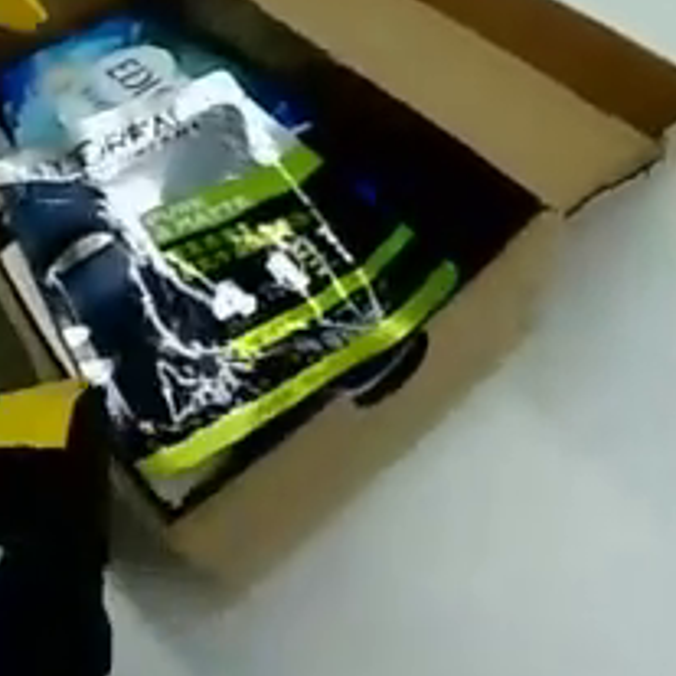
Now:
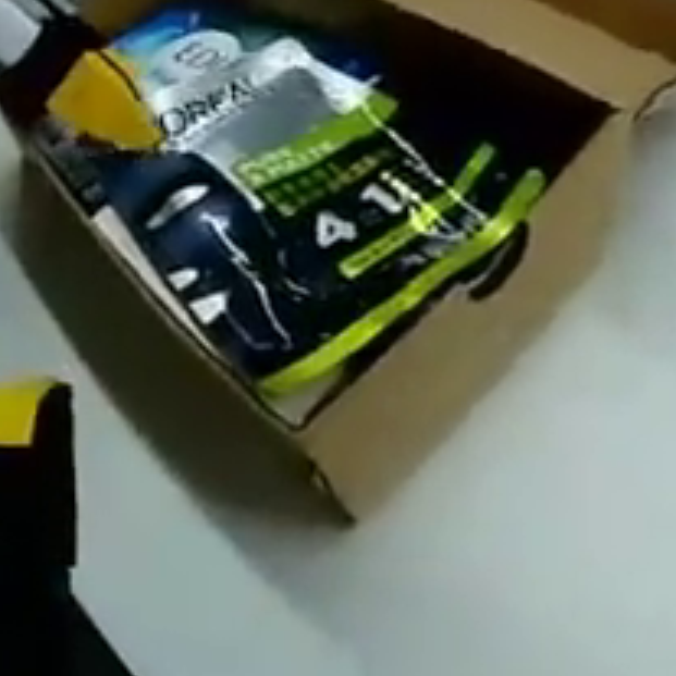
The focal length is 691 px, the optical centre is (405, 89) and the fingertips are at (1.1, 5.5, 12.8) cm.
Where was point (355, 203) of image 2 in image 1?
[258, 274]
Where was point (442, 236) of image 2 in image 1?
[342, 325]
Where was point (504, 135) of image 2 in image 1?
[425, 216]
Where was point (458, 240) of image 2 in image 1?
[358, 330]
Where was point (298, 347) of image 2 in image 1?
[181, 429]
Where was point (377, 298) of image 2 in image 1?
[267, 385]
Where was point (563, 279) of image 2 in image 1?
[479, 361]
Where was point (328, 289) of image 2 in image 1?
[219, 367]
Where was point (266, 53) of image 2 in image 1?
[196, 84]
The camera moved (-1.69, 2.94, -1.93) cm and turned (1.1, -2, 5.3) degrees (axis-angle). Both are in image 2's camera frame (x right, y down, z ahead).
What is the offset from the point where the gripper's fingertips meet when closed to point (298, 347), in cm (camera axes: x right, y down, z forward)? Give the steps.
Same point in image 1: (181, 429)
Lens distortion: too large to triangulate
Depth ~ 19.0 cm
Right of the camera ~ -3.1 cm
Down from the camera ~ 7.5 cm
Offset = (right, down, depth) - fingertips = (-3.1, 7.5, 19.0) - (1.1, 5.5, 12.8) = (-4.2, 2.0, 6.2) cm
Between the fingers? no
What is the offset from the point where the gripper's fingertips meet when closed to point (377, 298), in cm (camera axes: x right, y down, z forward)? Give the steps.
Same point in image 1: (267, 385)
Lens distortion: too large to triangulate
Depth ~ 20.5 cm
Right of the camera ~ -0.9 cm
Down from the camera ~ 6.4 cm
Offset = (right, down, depth) - fingertips = (-0.9, 6.4, 20.5) - (1.1, 5.5, 12.8) = (-2.0, 0.9, 7.7) cm
Between the fingers? no
